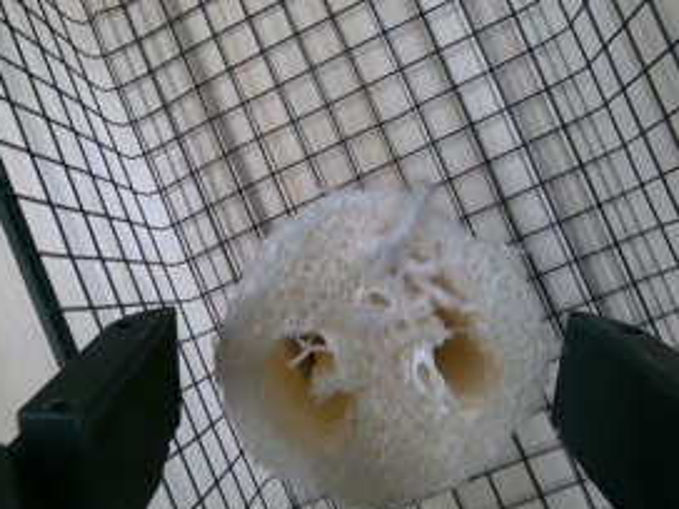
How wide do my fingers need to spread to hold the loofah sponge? 0.057 m
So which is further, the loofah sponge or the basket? The basket
